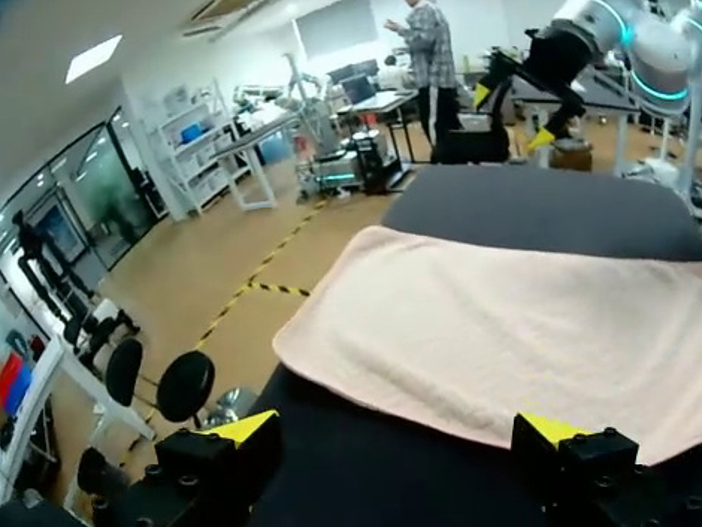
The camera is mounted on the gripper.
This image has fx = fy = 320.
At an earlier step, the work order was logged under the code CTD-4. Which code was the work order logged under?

The work order was logged under the code CTD-4.

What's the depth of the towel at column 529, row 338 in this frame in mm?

324 millimeters

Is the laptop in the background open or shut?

Open

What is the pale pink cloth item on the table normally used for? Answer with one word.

Drying

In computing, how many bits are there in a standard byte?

Eight bits

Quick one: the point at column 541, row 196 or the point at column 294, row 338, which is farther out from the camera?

The point at column 541, row 196

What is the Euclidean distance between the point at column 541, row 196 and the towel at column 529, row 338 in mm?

364 millimeters

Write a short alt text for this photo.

A pink towel lies on a dark surface in front of a robot gripper in a busy lab.

